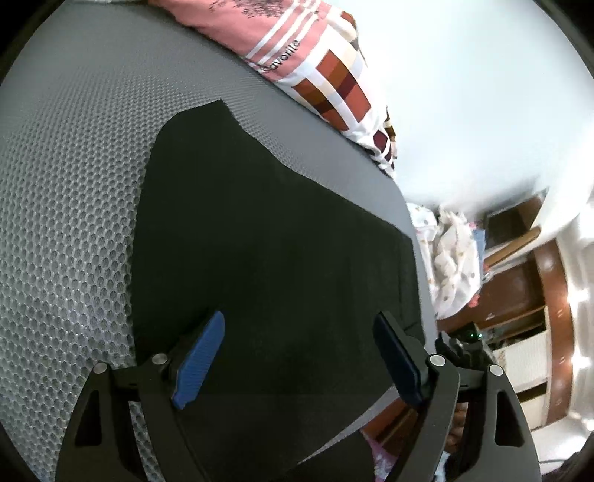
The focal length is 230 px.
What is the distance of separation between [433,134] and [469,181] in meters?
0.448

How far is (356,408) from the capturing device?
16.4 centimetres

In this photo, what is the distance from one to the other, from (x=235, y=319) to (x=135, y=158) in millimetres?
128

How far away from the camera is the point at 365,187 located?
44.2 centimetres

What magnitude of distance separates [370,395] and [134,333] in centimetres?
19.9

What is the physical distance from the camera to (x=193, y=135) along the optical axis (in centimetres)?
14.3

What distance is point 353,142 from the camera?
498 mm

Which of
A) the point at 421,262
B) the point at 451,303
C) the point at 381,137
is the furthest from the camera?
the point at 451,303

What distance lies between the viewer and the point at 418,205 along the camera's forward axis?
106.0 cm

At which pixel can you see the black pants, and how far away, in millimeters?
(260,241), 140 millimeters

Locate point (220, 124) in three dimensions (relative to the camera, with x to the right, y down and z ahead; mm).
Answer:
(-64, -106, 160)

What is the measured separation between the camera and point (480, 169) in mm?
780

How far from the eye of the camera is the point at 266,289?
13.6 centimetres

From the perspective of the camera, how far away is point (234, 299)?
0.134 metres

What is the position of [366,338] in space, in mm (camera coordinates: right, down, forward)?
(63, 79, 190)

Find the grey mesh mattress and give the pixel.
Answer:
[67,185]

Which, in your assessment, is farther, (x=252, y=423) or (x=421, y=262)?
(x=421, y=262)

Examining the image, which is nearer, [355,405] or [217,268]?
[217,268]

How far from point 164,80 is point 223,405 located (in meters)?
0.276
